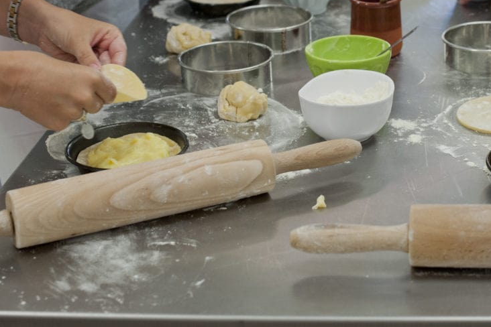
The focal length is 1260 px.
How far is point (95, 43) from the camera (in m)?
1.631
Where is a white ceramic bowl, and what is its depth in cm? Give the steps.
Pixel: (352, 106)
Edge pixels: (301, 109), (392, 98)
Apparent size = √((392 − 301)² + (109 − 98)²) = 92 px
Physical size ≈ 10.9 cm
Distance = focal length × physical size ÷ apparent size = 1260 × 10.9 ÷ 92 = 149.3 cm
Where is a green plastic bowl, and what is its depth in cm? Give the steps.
Pixel: (347, 53)
Edge pixels: (306, 54), (390, 53)
Apparent size = √((390 − 306)² + (54 − 53)²) = 84 px
Physical size ≈ 11.2 cm
Distance = focal length × physical size ÷ apparent size = 1260 × 11.2 ÷ 84 = 168.0 cm
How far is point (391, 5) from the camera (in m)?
1.741
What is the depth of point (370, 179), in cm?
143.4
